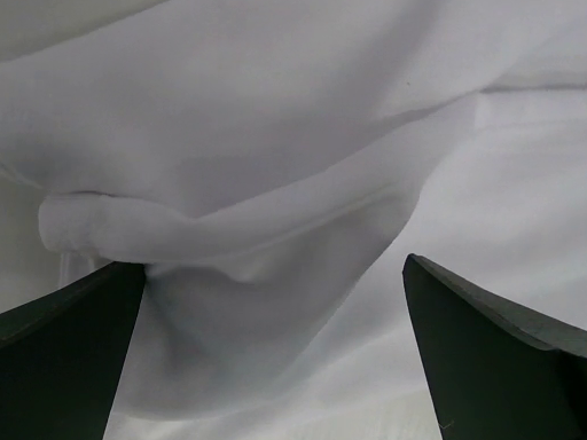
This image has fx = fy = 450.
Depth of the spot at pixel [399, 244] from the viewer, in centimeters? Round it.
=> about 18 cm
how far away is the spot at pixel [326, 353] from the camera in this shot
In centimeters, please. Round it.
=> about 18 cm
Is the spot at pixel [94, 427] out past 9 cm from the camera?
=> yes
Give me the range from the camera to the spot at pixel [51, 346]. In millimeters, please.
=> about 89 mm
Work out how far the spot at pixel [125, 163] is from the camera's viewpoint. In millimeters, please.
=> about 139 mm
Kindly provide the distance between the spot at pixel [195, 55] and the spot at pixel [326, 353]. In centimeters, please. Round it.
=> about 12 cm
